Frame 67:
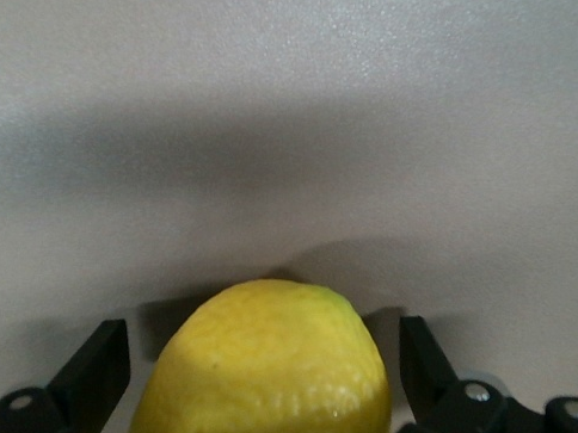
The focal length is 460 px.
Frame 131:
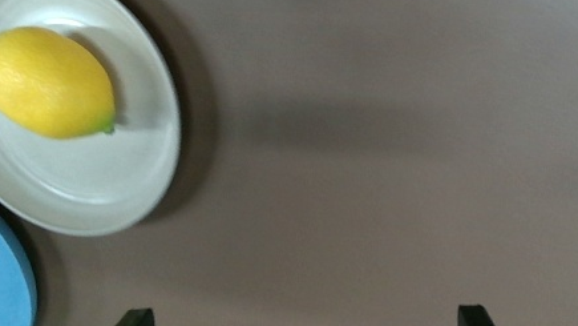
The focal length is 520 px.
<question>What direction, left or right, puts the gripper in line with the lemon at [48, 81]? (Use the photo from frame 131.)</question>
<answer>left</answer>
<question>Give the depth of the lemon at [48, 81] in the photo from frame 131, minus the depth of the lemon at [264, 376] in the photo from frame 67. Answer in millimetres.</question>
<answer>207mm</answer>
